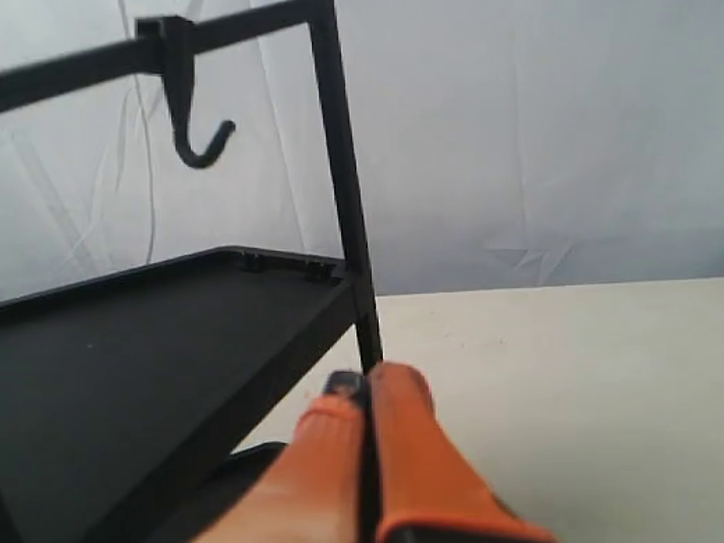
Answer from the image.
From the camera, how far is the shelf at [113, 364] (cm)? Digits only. 33.7
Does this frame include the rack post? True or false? true
